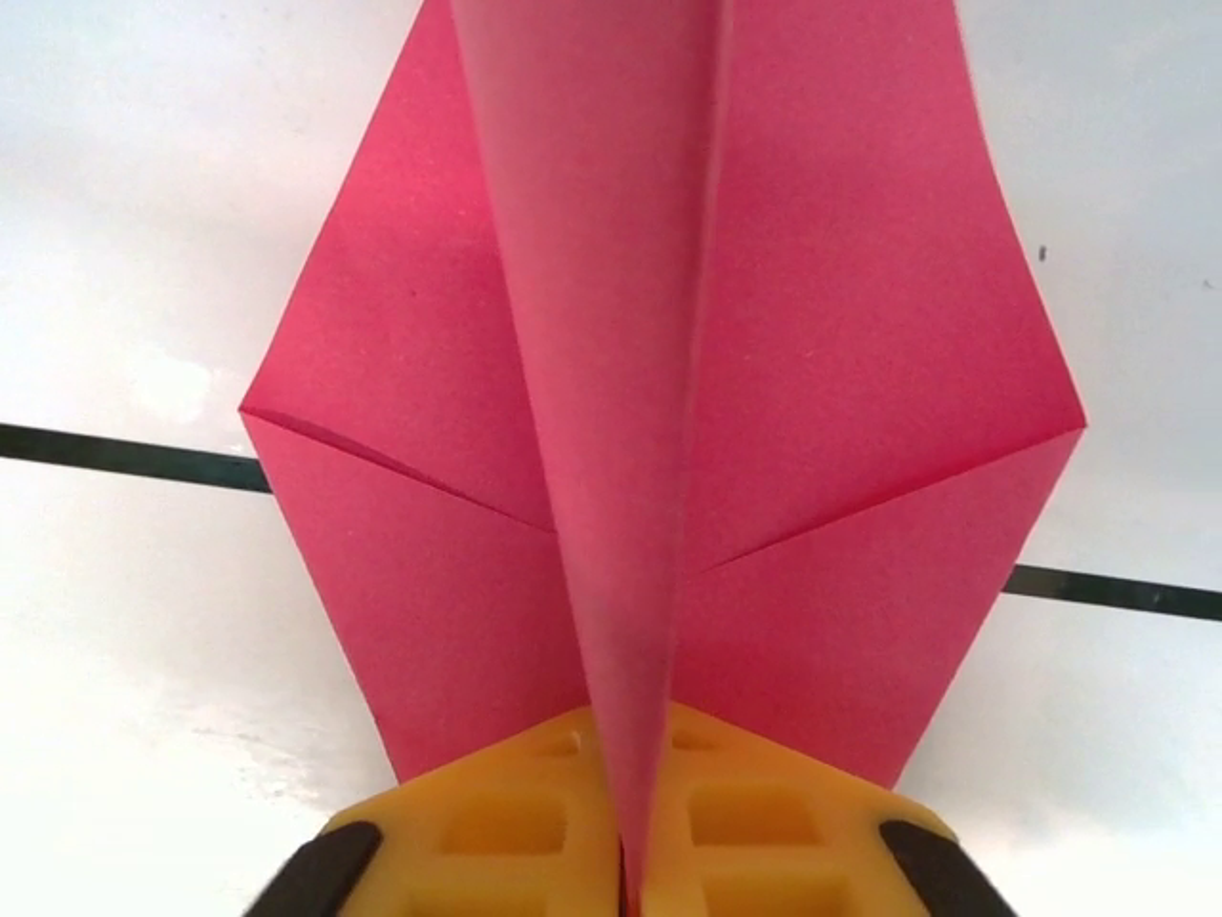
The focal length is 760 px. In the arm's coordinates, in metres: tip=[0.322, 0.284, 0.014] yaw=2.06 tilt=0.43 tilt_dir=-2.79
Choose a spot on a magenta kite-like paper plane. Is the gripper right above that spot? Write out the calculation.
Magenta kite-like paper plane: at (841, 325)
Where the gripper would land: (625, 734)
Gap right in the picture ≈ 0.028 m
Gap up in the picture ≈ 0.052 m
Picture right, in the arm's axes = (cos(yaw), sin(yaw)) = (cos(2.06), sin(2.06)) = (-0.470, 0.883)
Picture up, in the arm's axes = (-sin(yaw), cos(yaw)) = (-0.883, -0.470)
Move = gap right × picture right + gap up × picture up = 0.028 × (-0.470, 0.883) + 0.052 × (-0.883, -0.470) = (-0.059, 0.000) m
Target = tip + move = (0.322, 0.284) + (-0.059, 0.000) = (0.263, 0.284) m
Length of the move = √((-0.059)² + 0.000²) = 0.059 m
Lined up (within 0.02 m)? 0.059 ≥ 0.02, so no
